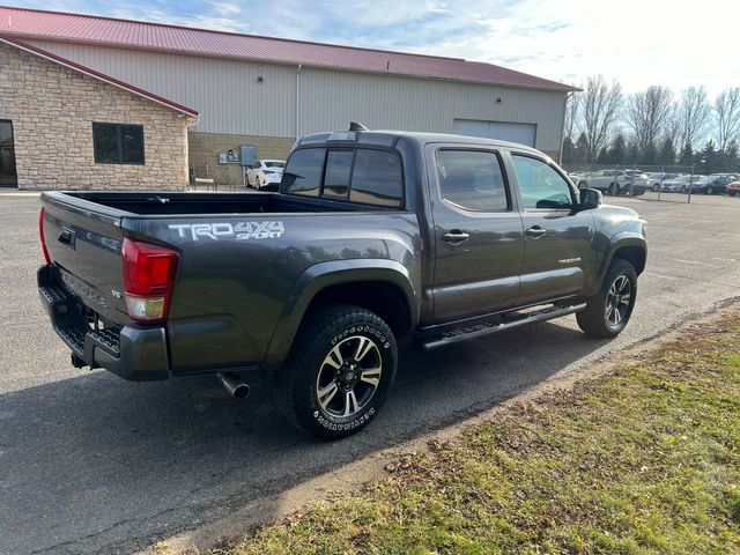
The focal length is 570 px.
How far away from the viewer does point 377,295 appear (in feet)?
12.9

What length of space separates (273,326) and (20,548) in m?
1.54

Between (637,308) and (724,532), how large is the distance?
4.91m

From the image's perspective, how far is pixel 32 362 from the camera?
466cm

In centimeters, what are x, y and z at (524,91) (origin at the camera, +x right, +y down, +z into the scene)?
(975, -1173, 3603)

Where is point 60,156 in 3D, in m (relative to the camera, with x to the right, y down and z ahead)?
(-11.48, -4.49, 21.17)

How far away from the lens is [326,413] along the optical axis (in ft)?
11.6

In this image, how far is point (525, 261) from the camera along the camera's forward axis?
4734 mm

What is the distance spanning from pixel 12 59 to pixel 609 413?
22.9m

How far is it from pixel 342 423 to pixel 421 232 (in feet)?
4.53

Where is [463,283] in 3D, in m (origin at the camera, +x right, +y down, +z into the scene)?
(0.70, 0.05, 4.27)

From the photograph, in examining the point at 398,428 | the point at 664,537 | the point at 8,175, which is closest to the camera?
the point at 664,537

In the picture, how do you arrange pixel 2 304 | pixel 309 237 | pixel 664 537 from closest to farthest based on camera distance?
pixel 664 537 → pixel 309 237 → pixel 2 304

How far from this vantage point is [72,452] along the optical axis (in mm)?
3373

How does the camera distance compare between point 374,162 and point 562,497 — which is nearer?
point 562,497

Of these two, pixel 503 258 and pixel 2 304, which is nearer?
pixel 503 258

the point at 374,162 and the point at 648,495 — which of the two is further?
the point at 374,162

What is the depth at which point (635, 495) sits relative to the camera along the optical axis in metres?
3.04

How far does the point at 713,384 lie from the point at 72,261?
4848 mm

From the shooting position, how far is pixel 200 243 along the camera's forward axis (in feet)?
9.48

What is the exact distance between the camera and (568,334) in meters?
6.18

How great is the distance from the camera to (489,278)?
14.6ft

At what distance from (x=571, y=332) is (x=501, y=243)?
233 cm
